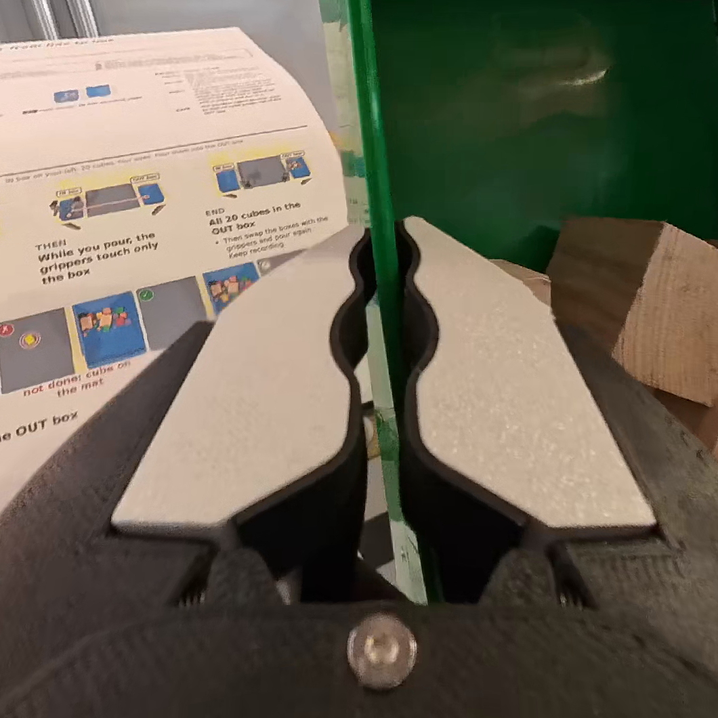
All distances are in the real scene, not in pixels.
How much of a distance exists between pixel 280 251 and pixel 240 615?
0.28 meters

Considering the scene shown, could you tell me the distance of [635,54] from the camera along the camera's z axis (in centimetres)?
20.7

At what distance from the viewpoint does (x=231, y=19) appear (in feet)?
12.71

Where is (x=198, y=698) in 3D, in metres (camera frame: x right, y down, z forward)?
(-0.013, 0.027, 0.052)

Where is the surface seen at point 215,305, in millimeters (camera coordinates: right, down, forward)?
(-77, -33, 298)

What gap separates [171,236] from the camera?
30.7 cm

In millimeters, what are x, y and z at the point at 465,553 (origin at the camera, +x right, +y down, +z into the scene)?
(14, 24, 76)

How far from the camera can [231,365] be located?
8.7 centimetres

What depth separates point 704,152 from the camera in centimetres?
21.7

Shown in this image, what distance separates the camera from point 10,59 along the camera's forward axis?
0.41 m

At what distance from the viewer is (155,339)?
0.28 m

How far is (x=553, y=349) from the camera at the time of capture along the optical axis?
3.44 inches

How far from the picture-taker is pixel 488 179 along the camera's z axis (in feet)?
0.66
